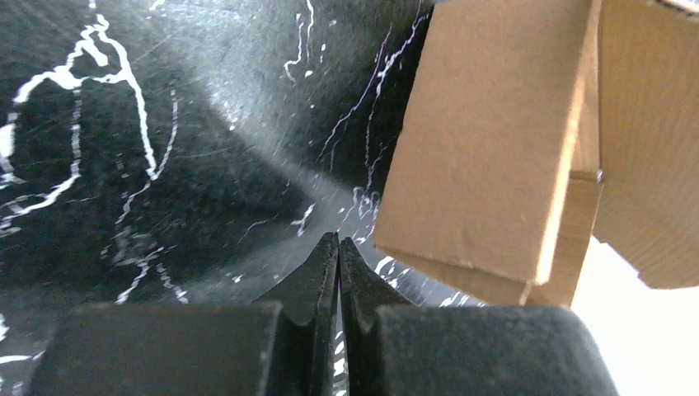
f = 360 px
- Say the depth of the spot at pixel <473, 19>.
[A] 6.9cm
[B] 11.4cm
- B
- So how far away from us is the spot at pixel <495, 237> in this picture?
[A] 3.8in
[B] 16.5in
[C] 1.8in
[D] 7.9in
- A
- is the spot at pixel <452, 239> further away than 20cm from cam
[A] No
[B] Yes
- A
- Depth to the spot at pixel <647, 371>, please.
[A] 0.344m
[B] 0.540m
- B
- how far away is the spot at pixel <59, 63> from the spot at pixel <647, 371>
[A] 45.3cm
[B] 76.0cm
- B
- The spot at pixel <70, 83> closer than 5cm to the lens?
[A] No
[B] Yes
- A
